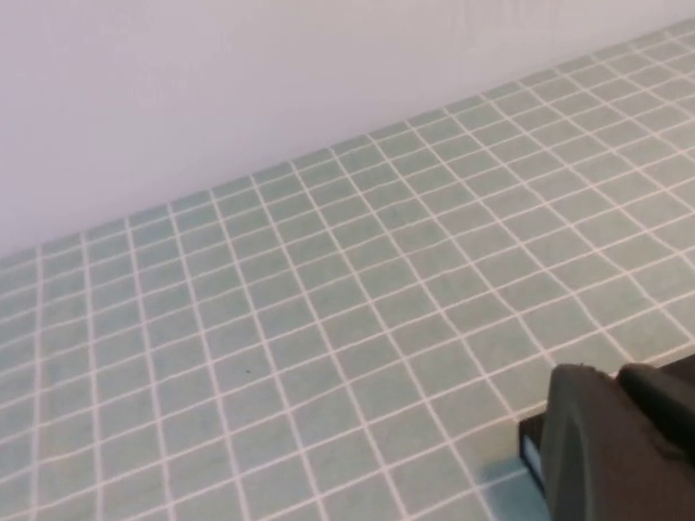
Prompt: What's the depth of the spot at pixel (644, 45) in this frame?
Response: Relative to the camera, the spot at pixel (644, 45) sits at a depth of 34.2 inches.

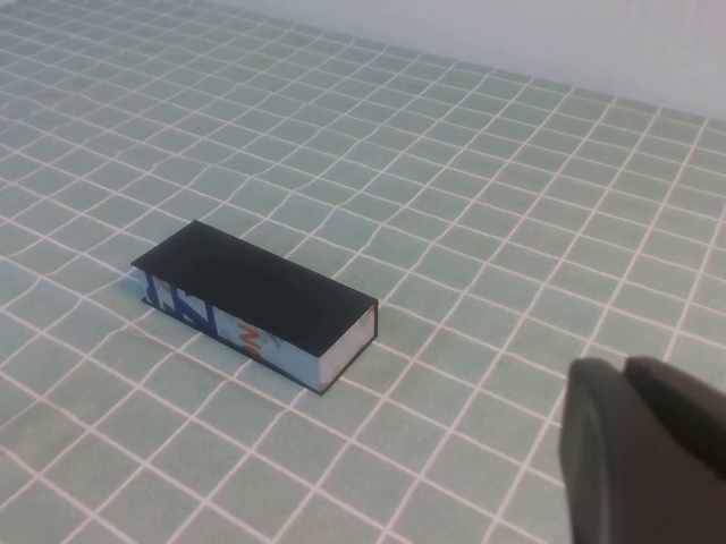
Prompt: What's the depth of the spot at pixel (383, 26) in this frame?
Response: Relative to the camera, the spot at pixel (383, 26) sits at a depth of 35.9 inches.

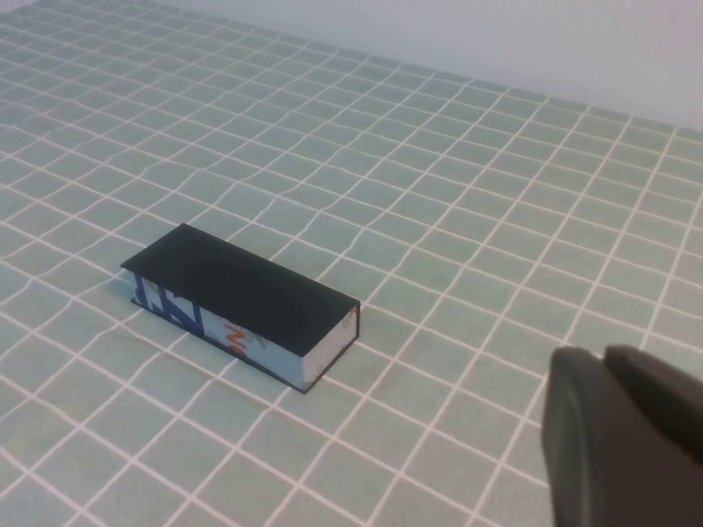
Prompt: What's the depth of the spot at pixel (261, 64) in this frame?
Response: Relative to the camera, the spot at pixel (261, 64) sits at a depth of 35.5 inches.

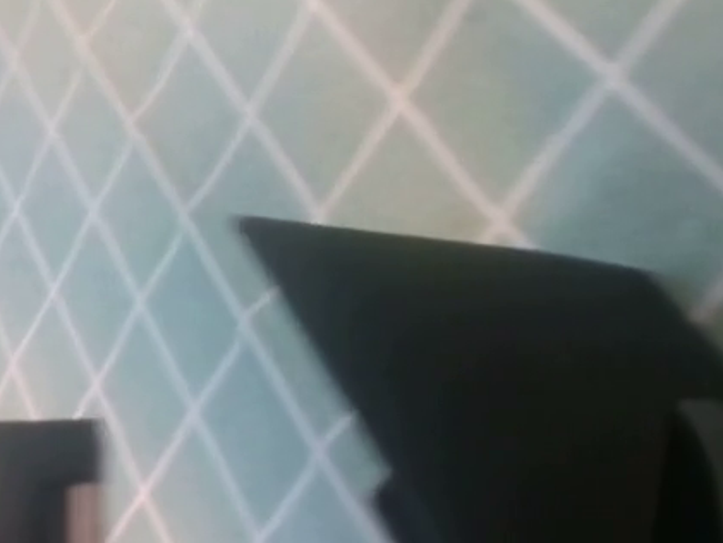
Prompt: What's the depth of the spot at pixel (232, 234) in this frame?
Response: Relative to the camera, the spot at pixel (232, 234) sits at a depth of 13.0 inches.

